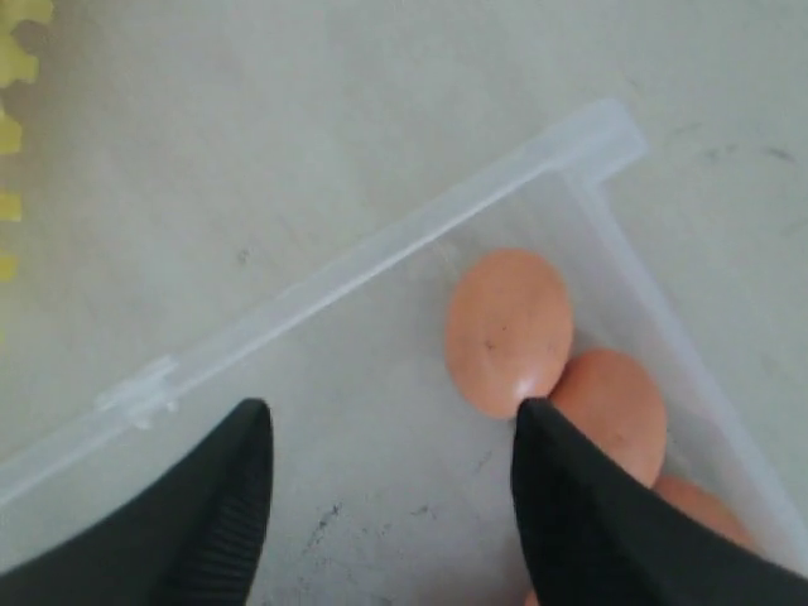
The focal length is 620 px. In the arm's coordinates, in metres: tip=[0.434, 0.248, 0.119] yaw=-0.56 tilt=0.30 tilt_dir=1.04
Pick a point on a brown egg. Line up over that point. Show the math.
Brown egg: pixel (509, 318)
Where the gripper would land: (397, 344)
Error right in the picture ≈ 0.035 m
Error up in the picture ≈ 0.016 m
Picture right, in the arm's axes = (cos(yaw), sin(yaw)) = (cos(-0.56), sin(-0.56)) = (0.847, -0.531)
Picture up, in the arm's axes = (-sin(yaw), cos(yaw)) = (0.531, 0.847)
Move = error right × picture right + error up × picture up = 0.035 × (0.847, -0.531) + 0.016 × (0.531, 0.847) = (0.038, -0.005) m
New position = tip + move = (0.434, 0.248) + (0.038, -0.005) = (0.472, 0.243) m
Distance to move = √(0.038² + (-0.005)²) = 0.038 m
Lined up before the move (within 0.02 m)? 0.038 ≥ 0.02, so no
